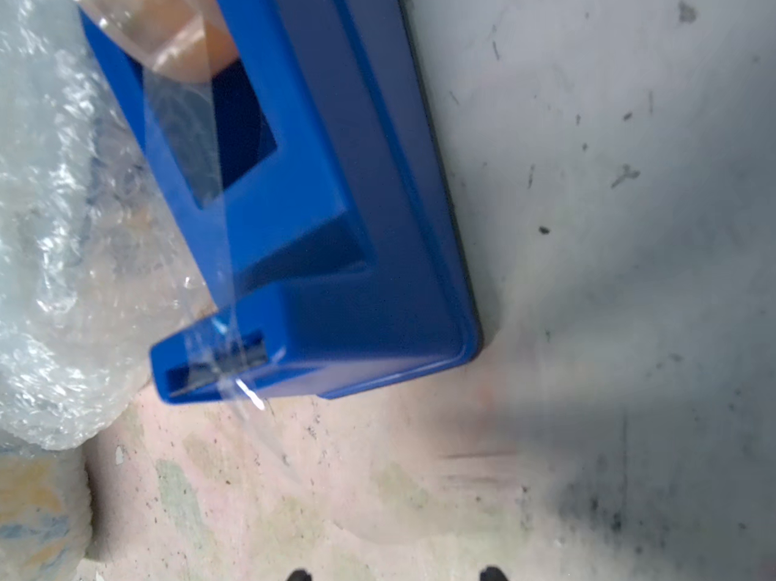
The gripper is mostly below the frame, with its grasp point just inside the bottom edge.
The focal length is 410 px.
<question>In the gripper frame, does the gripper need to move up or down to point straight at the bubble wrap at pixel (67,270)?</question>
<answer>In the gripper frame, the vertical direction toward the bubble wrap at pixel (67,270) is up.</answer>
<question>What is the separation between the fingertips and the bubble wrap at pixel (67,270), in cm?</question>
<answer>The fingertips are 12.9 centimetres from the bubble wrap at pixel (67,270).</answer>
